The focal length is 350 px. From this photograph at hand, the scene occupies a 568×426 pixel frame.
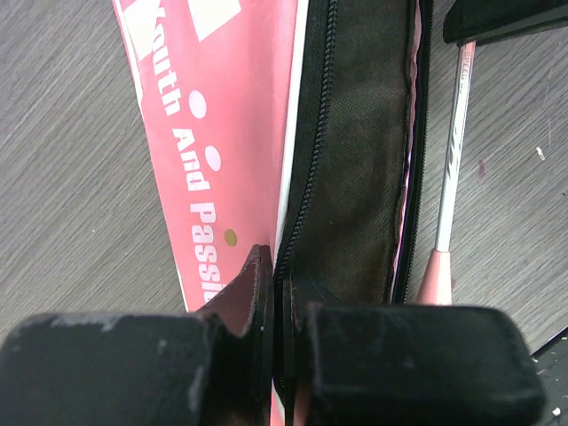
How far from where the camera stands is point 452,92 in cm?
20.4

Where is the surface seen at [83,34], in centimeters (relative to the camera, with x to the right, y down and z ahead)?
(-12.3, -11.1, 21.1)

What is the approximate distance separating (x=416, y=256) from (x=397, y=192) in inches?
1.95

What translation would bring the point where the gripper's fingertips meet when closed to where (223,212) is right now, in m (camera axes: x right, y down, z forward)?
(-0.028, -0.019, 0.027)

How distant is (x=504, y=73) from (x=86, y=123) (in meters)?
0.26

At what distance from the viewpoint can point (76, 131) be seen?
21.8 centimetres

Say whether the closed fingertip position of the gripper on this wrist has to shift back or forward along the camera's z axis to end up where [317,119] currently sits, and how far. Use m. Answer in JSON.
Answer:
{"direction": "back", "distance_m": 0.024}

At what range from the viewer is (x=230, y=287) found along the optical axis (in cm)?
10.0

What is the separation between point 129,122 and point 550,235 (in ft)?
0.88

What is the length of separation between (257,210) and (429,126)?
122 mm

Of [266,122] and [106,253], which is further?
[106,253]

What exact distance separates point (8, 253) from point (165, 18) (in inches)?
7.23

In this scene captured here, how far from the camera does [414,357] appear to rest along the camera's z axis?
0.03 metres

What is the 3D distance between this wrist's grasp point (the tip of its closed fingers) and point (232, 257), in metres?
0.04

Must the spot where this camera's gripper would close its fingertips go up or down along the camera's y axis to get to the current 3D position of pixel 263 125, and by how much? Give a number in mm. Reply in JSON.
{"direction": "up", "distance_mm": 55}

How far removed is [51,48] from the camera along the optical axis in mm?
213

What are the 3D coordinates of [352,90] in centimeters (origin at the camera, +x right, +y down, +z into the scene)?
(3.6, -6.6, 18.6)

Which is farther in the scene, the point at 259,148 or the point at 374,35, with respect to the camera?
the point at 374,35

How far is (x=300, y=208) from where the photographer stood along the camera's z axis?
0.12m

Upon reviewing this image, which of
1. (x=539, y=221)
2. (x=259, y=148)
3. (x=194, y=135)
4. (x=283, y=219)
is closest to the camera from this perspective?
(x=283, y=219)

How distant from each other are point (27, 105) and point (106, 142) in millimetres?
55

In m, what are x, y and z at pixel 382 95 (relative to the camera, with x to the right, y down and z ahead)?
(0.053, -0.065, 0.189)

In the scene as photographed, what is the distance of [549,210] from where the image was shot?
0.21m

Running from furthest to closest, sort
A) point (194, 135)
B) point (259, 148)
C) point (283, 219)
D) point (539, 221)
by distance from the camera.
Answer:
1. point (539, 221)
2. point (194, 135)
3. point (259, 148)
4. point (283, 219)

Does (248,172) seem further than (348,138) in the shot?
No

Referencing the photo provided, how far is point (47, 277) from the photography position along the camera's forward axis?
23.0 cm

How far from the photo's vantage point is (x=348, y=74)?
0.606 ft
